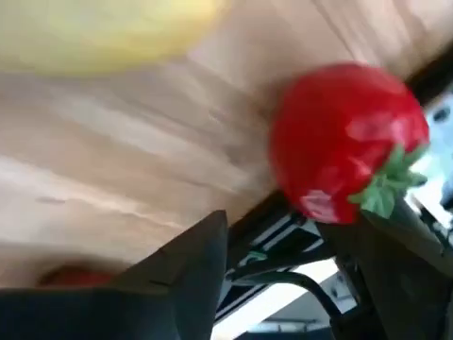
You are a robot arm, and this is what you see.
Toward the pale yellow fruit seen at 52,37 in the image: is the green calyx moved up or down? Up
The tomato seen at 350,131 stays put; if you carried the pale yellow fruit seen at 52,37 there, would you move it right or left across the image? Right
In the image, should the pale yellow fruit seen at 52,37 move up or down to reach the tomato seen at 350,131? Down
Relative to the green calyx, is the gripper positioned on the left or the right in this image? Left
